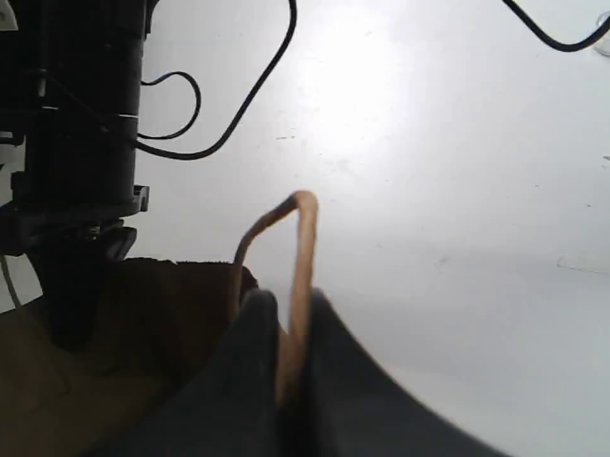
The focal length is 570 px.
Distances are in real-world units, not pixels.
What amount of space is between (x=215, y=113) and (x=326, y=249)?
0.22m

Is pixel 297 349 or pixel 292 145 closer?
pixel 297 349

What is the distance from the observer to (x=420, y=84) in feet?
1.94

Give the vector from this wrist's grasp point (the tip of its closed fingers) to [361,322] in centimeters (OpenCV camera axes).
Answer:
(4.9, 5.3, 34.7)

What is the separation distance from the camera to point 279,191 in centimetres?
55.2

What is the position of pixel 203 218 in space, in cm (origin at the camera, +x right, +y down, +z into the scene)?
(-9.9, -1.0, 55.3)

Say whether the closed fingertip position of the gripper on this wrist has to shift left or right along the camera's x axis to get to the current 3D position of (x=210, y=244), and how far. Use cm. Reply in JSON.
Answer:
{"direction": "left", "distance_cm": 8.4}

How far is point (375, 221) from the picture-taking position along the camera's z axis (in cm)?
51.5

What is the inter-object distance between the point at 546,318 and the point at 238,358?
409mm

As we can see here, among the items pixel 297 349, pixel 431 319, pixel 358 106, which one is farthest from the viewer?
pixel 358 106

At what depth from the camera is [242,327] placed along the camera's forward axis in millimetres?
97

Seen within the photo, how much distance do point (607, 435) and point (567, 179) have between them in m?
0.21

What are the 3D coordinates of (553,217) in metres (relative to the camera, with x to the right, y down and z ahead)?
(0.205, -0.010, 0.487)

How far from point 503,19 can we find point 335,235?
0.31 metres

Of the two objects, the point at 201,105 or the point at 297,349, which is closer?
the point at 297,349

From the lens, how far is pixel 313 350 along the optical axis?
0.301 feet

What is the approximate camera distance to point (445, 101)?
572mm

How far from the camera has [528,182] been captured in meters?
0.51

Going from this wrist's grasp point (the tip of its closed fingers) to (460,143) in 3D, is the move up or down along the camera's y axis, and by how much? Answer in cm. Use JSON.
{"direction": "up", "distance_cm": 10.3}

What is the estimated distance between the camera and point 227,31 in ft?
2.28

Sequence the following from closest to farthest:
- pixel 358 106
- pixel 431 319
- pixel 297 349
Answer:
pixel 297 349 < pixel 431 319 < pixel 358 106

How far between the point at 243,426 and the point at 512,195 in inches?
18.75

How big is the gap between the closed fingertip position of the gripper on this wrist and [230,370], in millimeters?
40

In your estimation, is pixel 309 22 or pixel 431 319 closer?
pixel 431 319

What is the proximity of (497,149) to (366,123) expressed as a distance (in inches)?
4.98

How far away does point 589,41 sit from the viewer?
57.0 centimetres

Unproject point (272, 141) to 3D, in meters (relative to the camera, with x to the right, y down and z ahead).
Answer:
(-0.033, -0.090, 0.587)
